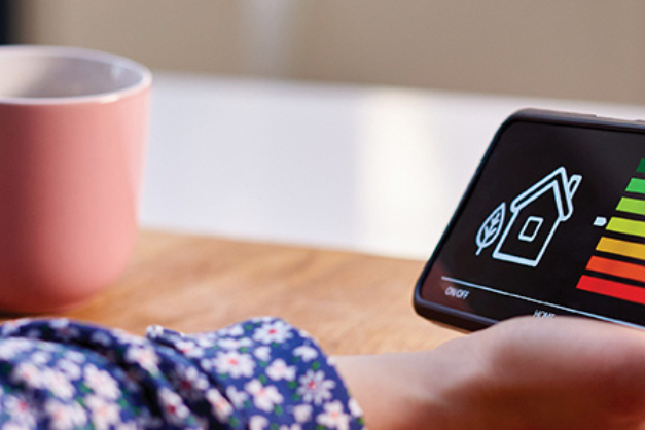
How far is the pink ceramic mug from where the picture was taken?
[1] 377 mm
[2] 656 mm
[2] 656 mm
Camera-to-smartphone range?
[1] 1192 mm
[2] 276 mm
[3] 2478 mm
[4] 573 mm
[4] 573 mm
